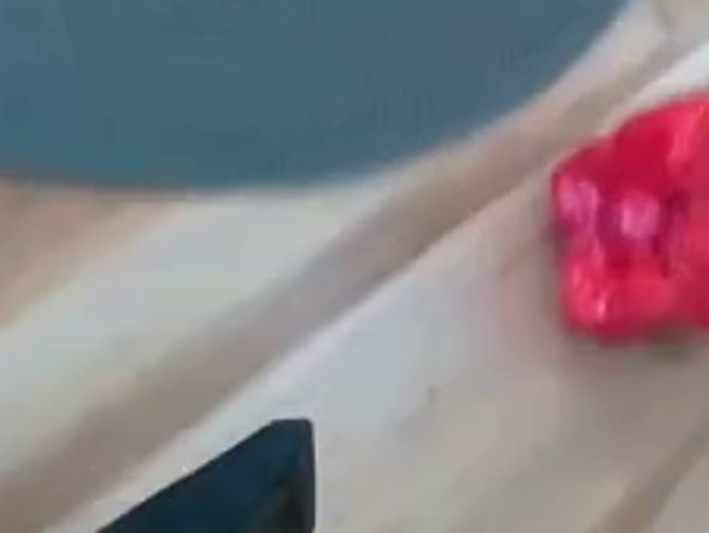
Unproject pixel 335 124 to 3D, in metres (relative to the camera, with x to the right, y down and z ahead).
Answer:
(-0.004, -0.037, 0.271)

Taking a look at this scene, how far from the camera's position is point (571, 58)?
303 millimetres

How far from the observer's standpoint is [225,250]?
255 millimetres

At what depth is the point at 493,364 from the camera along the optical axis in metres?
0.27

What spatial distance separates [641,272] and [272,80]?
10.6cm

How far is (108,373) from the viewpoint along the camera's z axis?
0.24 meters

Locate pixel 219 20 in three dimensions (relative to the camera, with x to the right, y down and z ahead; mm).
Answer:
(-34, -62, 265)

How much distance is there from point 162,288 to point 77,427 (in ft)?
0.12

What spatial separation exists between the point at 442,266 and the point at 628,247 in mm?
50

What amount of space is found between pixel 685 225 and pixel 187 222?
0.395 feet

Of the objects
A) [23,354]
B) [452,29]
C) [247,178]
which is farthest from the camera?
[452,29]

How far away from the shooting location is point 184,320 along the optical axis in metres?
0.25

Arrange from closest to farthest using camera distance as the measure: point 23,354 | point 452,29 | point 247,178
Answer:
point 23,354 → point 247,178 → point 452,29

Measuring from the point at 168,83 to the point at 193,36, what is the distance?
0.047ft

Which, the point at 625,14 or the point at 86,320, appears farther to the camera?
the point at 625,14

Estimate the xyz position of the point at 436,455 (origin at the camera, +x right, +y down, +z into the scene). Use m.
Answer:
(0.022, 0.049, 0.263)

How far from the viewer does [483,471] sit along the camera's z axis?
0.872 feet

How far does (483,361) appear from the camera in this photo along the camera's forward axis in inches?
10.74

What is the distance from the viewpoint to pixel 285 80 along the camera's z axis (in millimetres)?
268

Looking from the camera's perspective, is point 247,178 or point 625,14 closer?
point 247,178

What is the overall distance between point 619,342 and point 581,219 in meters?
0.04

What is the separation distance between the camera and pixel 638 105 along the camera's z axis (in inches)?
12.17
